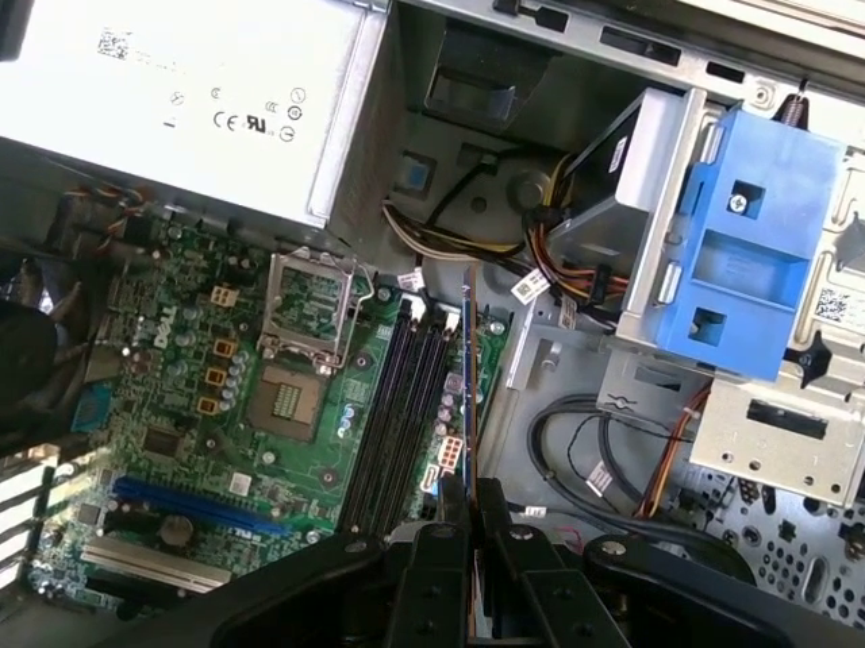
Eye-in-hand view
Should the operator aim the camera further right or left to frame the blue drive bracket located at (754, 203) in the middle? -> right
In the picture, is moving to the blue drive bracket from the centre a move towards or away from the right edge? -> towards
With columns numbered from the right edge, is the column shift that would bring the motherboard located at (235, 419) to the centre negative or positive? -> negative
